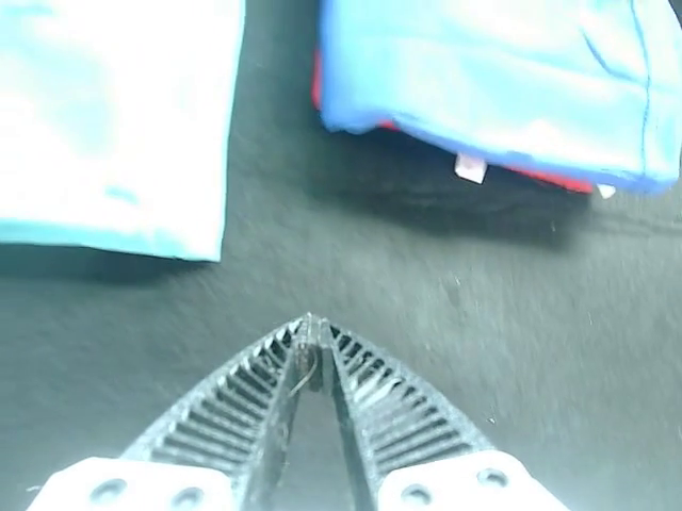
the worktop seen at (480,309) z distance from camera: 0.231m
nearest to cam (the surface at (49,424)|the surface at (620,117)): the surface at (49,424)
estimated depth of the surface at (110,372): 0.184m
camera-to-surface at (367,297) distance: 0.219m
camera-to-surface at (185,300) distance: 0.200m
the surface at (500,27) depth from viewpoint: 0.221m
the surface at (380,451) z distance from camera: 0.084m
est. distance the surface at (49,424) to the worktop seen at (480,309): 0.183m
